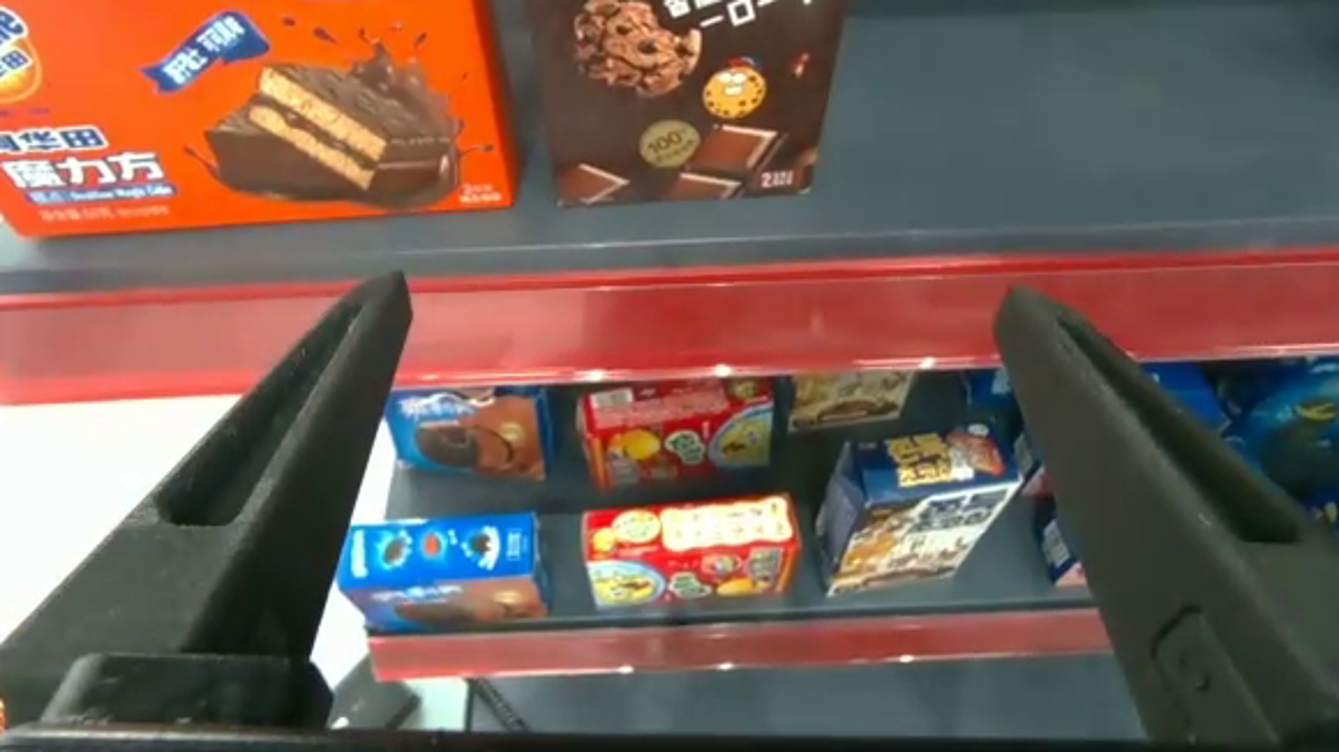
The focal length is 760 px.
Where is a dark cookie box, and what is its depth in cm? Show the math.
Location: (689, 51)
Edge pixels: (539, 64), (834, 64)
Size in the image = 834 − 539 = 295 px
True size ≈ 7.0 cm
Distance from the camera = focal length × true size ÷ size in the image = 760 × 7.0 ÷ 295 = 18.0 cm
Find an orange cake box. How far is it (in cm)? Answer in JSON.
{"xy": [206, 74], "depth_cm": 18.0}
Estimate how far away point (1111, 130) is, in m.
0.233
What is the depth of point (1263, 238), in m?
0.209
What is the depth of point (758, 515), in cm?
43.5
